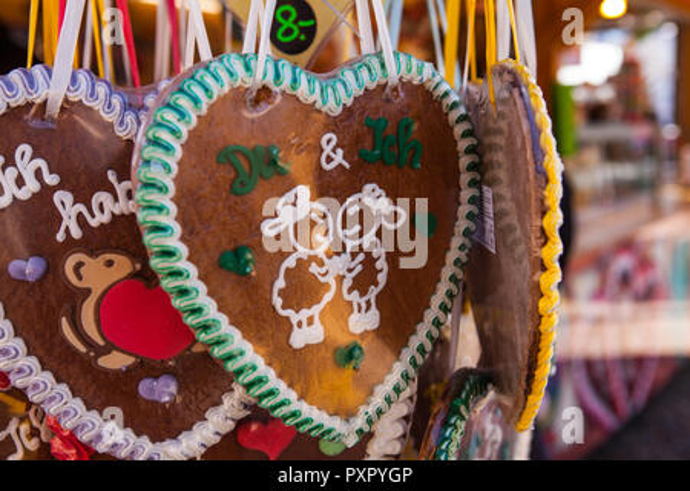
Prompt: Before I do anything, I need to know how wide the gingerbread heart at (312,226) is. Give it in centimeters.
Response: Best guess: 19.4 centimeters.

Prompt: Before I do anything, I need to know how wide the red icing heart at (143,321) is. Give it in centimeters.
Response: Best guess: 4.9 centimeters.

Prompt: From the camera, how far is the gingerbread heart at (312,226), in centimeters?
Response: Approximately 49.1 centimeters.

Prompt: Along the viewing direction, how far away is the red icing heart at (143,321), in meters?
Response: It's about 0.496 meters away.

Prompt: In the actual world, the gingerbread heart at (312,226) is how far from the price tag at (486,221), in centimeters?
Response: Looks like 10.5 centimeters.

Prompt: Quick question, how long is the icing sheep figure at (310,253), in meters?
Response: Best guess, 0.079 meters.

